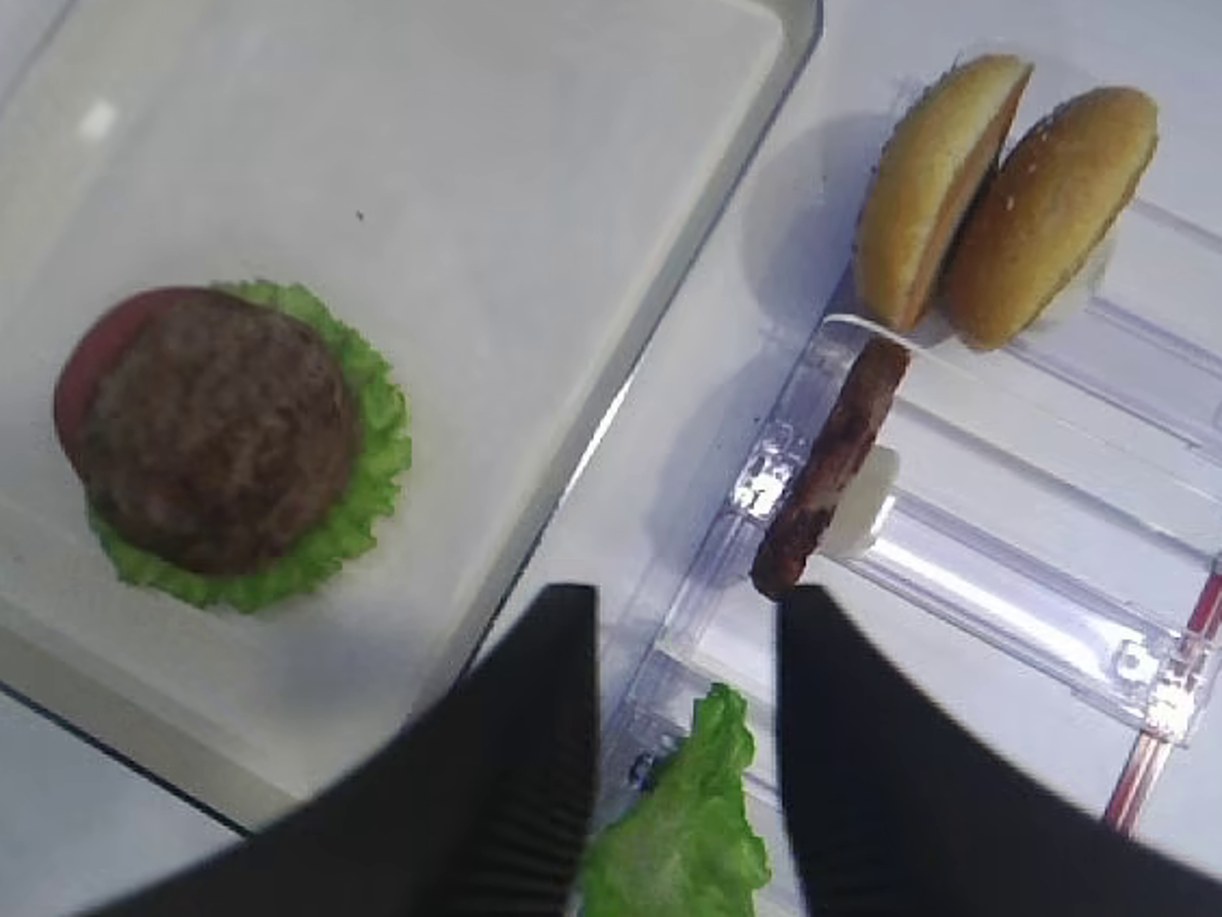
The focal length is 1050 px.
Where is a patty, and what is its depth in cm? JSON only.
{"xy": [219, 432], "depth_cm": 35.6}
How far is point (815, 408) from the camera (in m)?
0.40
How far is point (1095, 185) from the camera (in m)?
0.31
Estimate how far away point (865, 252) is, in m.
0.33
